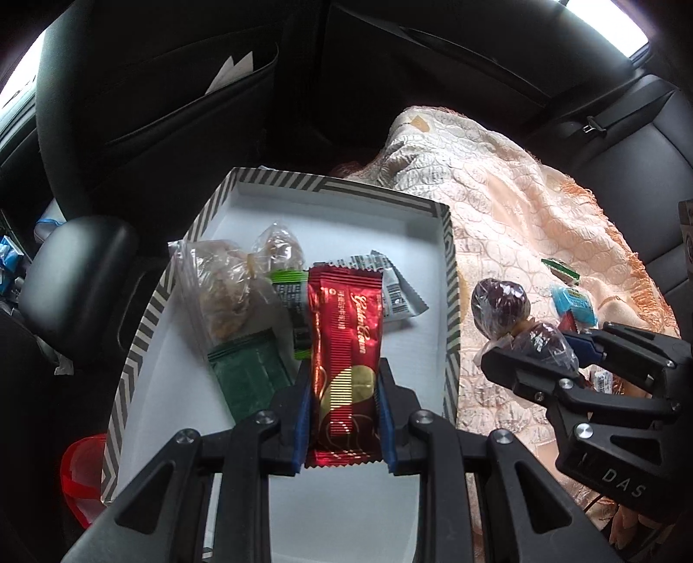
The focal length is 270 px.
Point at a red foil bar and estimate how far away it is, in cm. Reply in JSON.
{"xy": [344, 347], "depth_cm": 10.5}
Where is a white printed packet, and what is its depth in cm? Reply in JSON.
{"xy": [390, 286], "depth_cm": 20.2}
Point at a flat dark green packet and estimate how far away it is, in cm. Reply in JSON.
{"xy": [247, 373], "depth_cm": 17.2}
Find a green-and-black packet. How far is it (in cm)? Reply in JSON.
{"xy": [295, 303], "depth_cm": 16.5}
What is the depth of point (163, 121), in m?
0.17
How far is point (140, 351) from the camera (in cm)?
15.1
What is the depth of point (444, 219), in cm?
24.3
